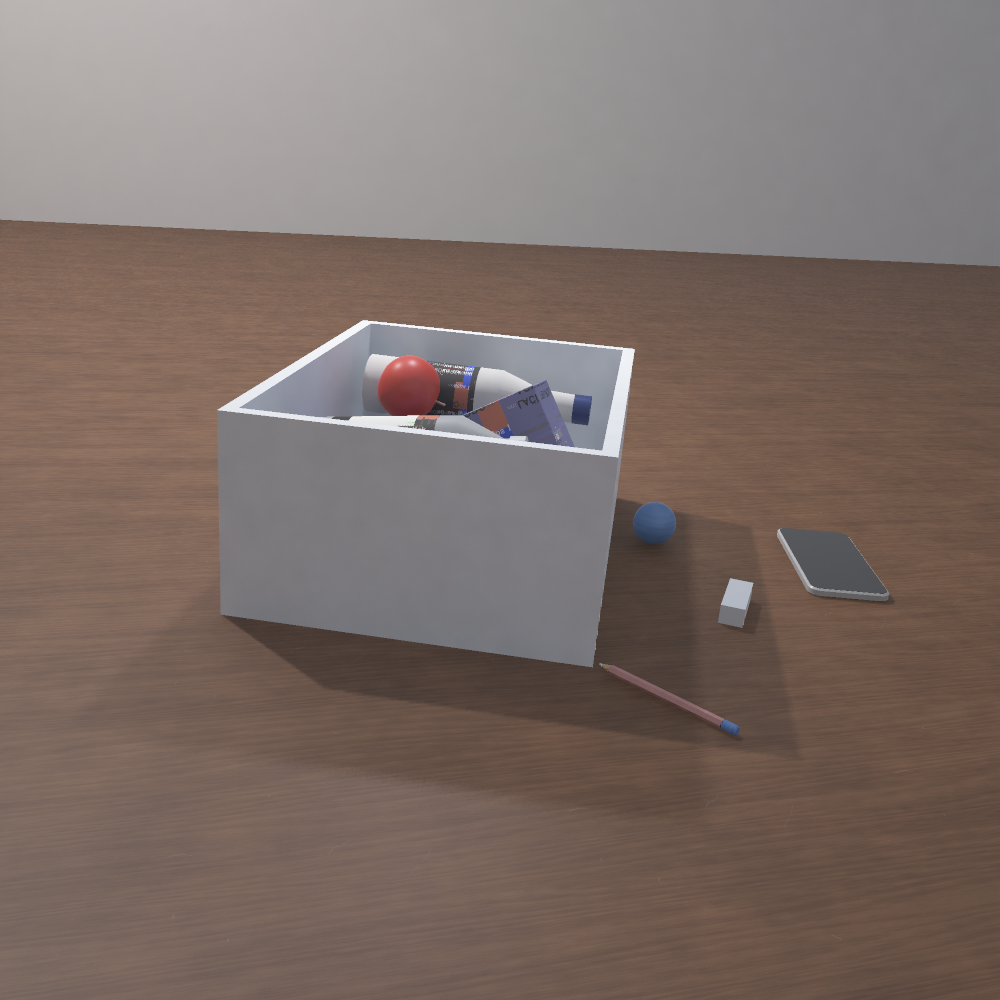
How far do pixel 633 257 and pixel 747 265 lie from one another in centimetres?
38.3

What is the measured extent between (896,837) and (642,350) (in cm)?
142.7

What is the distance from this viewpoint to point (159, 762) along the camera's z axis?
64.5cm

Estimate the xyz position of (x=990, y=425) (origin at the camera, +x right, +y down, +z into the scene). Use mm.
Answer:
(767, -116, 1627)

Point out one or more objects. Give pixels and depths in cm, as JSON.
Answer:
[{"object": "ball", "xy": [654, 523], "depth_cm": 102.4}, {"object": "phone", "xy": [831, 565], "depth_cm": 101.1}]

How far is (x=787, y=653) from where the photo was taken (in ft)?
2.781

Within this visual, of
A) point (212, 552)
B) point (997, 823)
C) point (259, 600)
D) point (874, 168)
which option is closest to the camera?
point (997, 823)

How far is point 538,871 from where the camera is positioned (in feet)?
1.896

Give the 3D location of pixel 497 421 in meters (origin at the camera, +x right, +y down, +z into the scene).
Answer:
(-0.002, -0.069, 0.920)

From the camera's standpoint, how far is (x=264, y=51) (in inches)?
122.10

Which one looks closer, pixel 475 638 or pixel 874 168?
pixel 475 638

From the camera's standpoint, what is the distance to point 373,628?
819 mm

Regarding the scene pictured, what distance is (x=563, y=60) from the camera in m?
3.348

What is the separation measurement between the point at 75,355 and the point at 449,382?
2.695ft

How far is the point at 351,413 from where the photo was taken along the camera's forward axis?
1.104 metres

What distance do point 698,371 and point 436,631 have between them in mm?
1147

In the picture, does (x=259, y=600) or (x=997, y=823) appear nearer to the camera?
(x=997, y=823)

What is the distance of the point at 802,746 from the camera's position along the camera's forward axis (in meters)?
0.719
